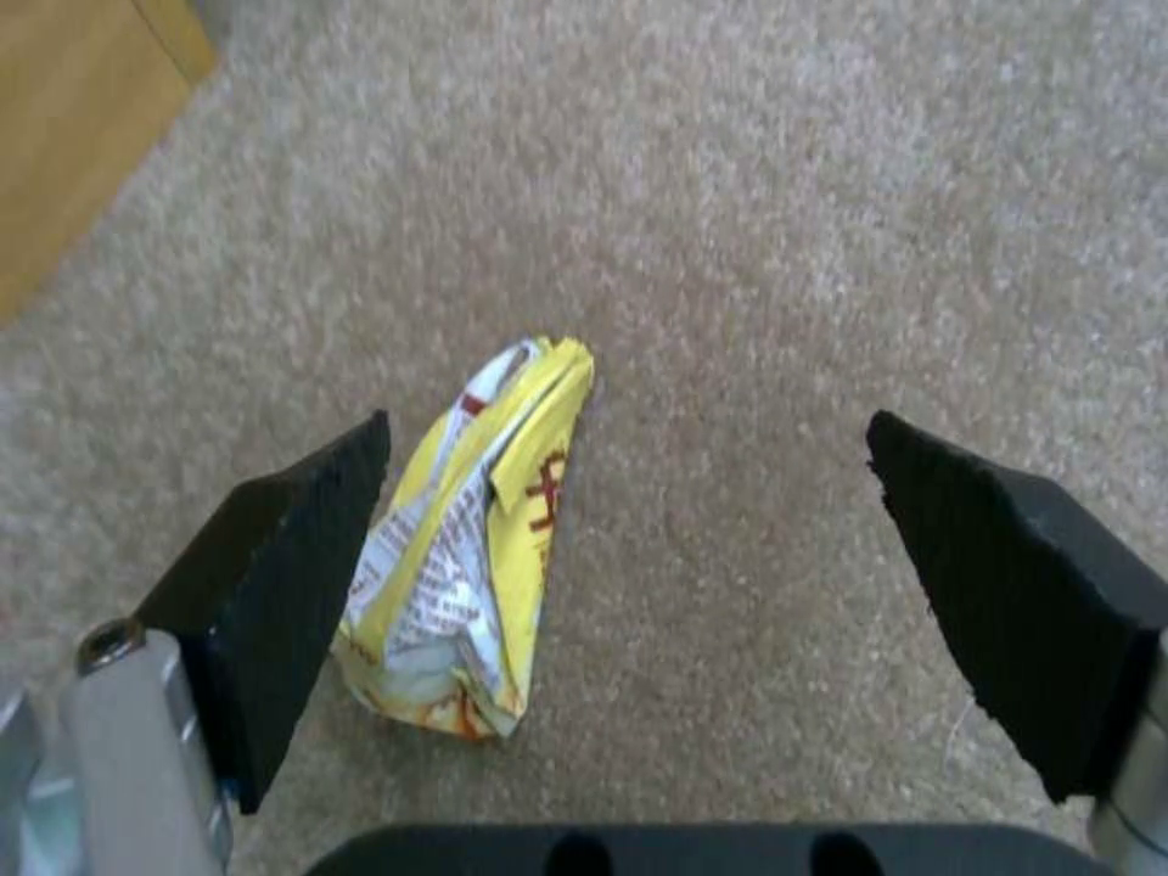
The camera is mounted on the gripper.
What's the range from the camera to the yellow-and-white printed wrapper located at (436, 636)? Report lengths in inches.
6.1

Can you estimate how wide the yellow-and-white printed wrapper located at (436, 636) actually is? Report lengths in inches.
1.9

